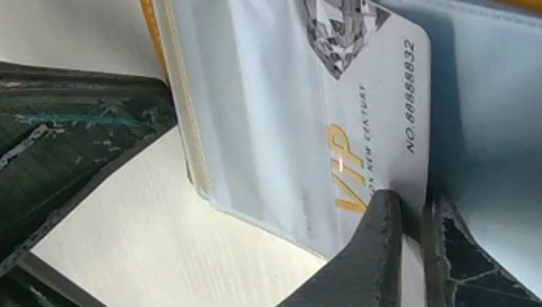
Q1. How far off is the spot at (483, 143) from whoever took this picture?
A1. Approx. 13.2 cm

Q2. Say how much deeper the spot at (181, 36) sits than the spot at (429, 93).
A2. Approx. 5.5 cm

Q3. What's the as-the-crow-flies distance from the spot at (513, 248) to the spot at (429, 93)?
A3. Approx. 4.0 cm

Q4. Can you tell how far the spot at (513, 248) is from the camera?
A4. Approx. 14.0 cm

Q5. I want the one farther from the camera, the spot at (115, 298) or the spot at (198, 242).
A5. The spot at (115, 298)

